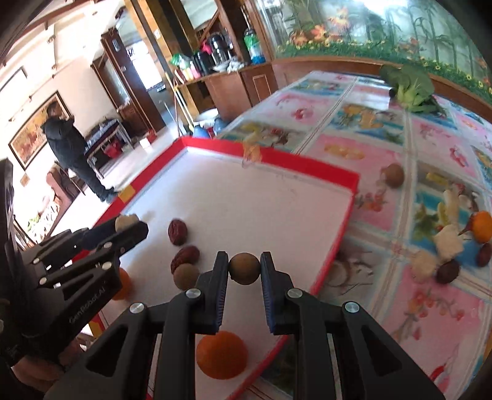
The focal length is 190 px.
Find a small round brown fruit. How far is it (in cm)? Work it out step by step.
Position in the image: (244, 268)
Opposite edges: (244, 252), (244, 285)
Span in pixels = 285 - 252 = 33 px
True span ~ 2.0 cm
Distance = focal length * true span / span in pixels = 190 * 2.0 / 33 = 11.5 cm
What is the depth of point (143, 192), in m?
0.253
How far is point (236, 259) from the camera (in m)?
0.112
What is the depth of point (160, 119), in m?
3.076
